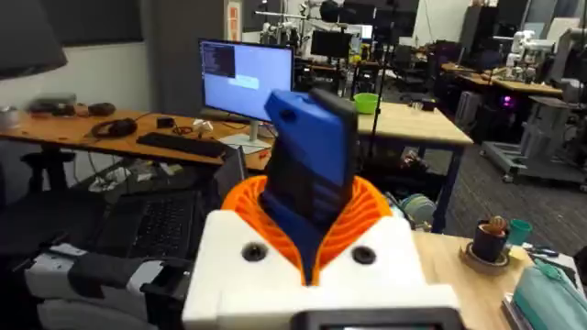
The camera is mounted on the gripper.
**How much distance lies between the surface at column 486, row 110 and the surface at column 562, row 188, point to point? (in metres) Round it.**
My estimate is 1.5 meters.

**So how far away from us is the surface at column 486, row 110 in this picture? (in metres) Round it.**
Somewhere near 4.6 meters.

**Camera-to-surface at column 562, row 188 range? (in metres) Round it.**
The depth is 3.4 meters.

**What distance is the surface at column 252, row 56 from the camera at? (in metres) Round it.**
Maybe 1.6 meters.

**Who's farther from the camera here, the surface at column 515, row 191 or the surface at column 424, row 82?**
The surface at column 424, row 82 sits farther back.

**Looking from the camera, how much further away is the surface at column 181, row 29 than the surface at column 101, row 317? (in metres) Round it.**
I'd say 2.6 meters.

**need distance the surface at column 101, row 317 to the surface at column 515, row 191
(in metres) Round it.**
My estimate is 3.7 meters.

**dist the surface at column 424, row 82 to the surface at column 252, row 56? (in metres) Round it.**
Approximately 5.4 meters.

